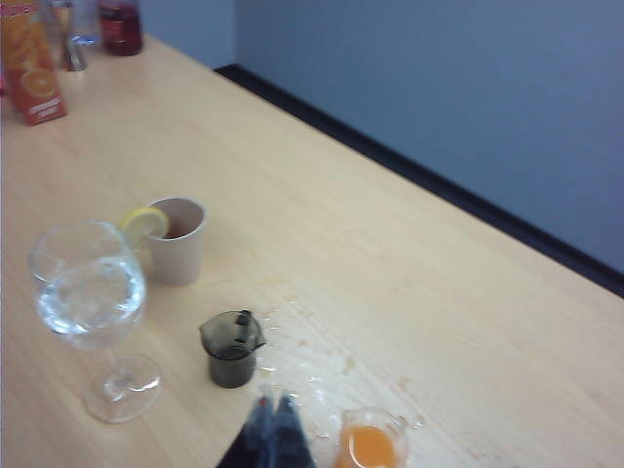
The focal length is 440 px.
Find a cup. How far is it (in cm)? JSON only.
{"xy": [176, 253], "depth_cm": 50.8}
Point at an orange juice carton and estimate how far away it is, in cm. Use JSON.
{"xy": [31, 83], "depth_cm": 72.8}
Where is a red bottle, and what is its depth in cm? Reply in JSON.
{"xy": [122, 38], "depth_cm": 98.6}
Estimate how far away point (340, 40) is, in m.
1.984
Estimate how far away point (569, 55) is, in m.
1.395
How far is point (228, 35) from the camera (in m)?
2.472
